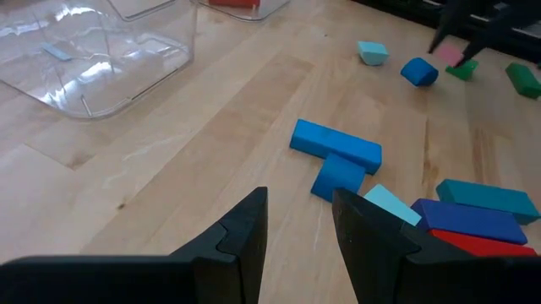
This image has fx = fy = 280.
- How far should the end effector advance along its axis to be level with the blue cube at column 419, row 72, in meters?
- 0.26 meters in the pointing direction.
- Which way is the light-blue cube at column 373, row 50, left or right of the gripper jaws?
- Confirmed: right.
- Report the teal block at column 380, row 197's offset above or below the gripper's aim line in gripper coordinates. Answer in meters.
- For the arm to point straight at the teal block at column 380, row 197, its up/down shift in the gripper frame is 0.04 meters down.
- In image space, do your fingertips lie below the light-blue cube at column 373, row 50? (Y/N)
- Y.
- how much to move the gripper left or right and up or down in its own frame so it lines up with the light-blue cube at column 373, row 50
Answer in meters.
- Shift 0.12 meters to the right and 0.06 meters up.
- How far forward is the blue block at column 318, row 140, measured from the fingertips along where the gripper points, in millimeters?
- I'd say 118 millimeters.
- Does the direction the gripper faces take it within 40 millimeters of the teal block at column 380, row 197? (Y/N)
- N
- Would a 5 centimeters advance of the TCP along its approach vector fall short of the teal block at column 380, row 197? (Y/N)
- Y
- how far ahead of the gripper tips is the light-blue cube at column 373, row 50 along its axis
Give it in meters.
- About 0.28 meters, forward only.
